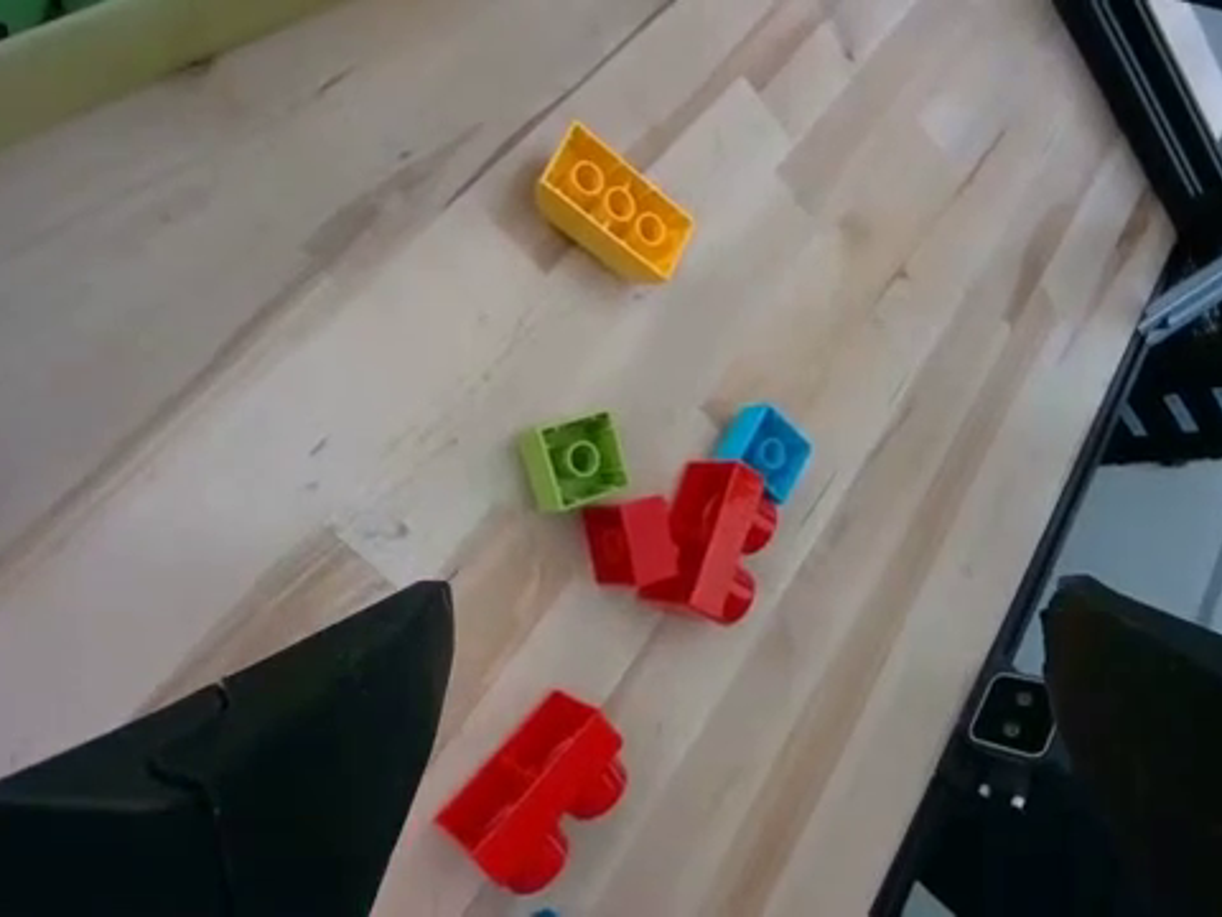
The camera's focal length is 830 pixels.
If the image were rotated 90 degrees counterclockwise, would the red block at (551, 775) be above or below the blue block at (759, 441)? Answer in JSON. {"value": "below"}
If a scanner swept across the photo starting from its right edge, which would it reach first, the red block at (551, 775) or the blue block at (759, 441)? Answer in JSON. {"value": "the blue block"}
